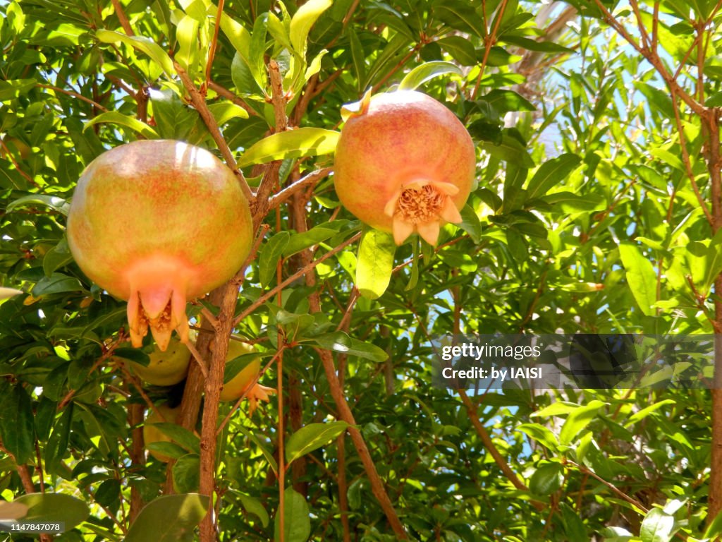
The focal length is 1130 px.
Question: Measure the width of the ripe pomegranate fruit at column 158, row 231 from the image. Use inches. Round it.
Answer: 3 inches

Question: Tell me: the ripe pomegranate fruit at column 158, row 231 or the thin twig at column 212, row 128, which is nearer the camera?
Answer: the ripe pomegranate fruit

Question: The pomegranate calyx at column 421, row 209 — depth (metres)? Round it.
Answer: 0.56 metres

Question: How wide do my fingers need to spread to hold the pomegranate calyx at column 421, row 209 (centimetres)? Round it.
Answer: 4 centimetres

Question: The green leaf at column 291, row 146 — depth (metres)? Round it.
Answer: 0.57 metres

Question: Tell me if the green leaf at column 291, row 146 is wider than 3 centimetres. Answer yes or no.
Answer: no

